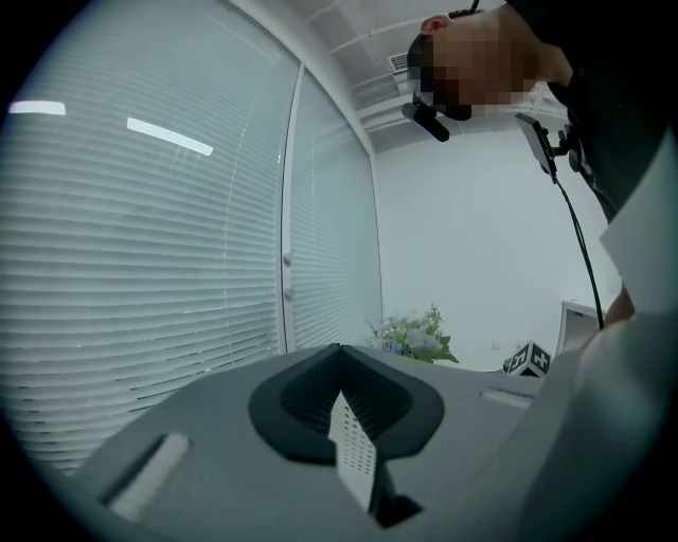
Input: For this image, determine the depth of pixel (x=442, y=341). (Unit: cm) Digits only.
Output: 33.9
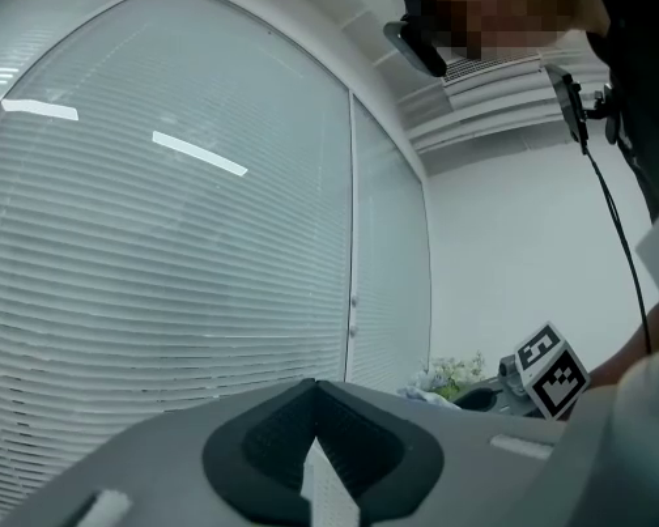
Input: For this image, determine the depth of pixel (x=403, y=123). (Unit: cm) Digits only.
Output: 175.9
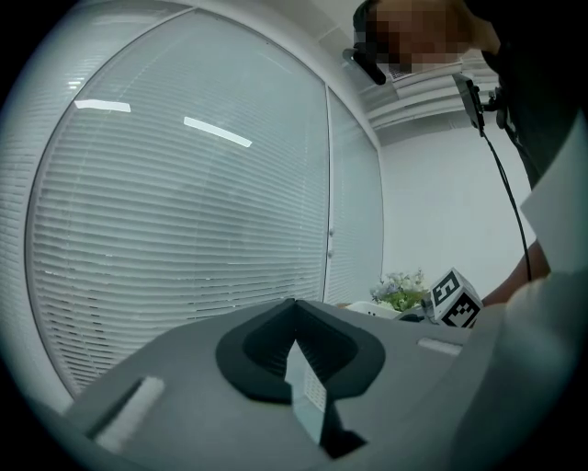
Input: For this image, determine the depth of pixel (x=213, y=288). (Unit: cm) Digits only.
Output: 34.1
